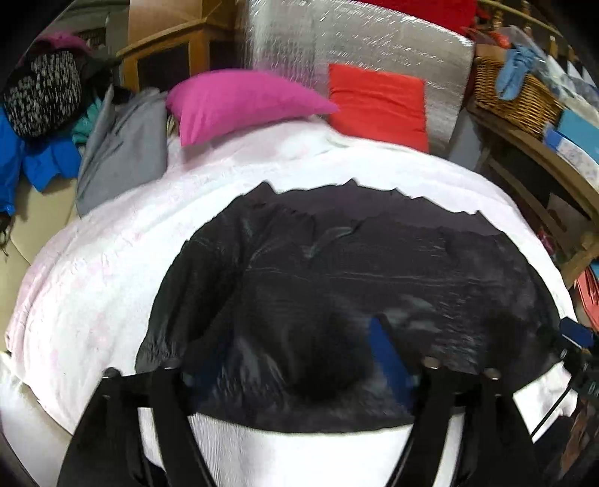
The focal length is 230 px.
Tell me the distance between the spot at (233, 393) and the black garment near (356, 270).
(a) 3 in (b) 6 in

(b)

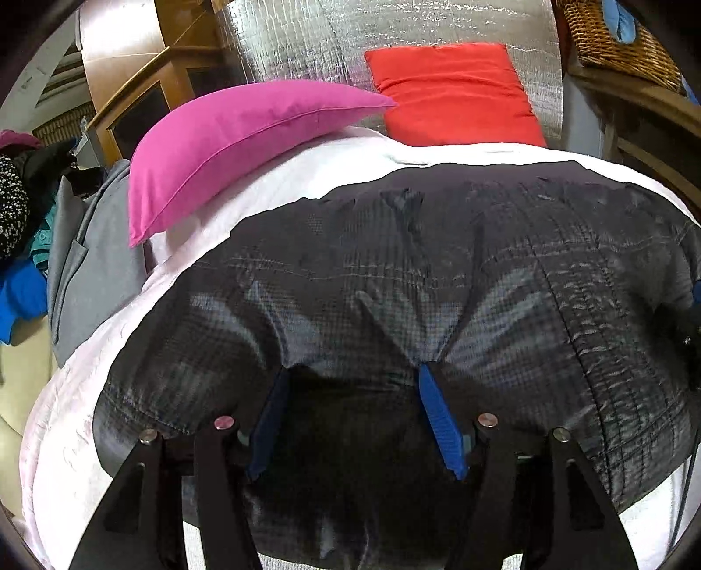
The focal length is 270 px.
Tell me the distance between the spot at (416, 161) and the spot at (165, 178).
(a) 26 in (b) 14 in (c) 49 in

(b)

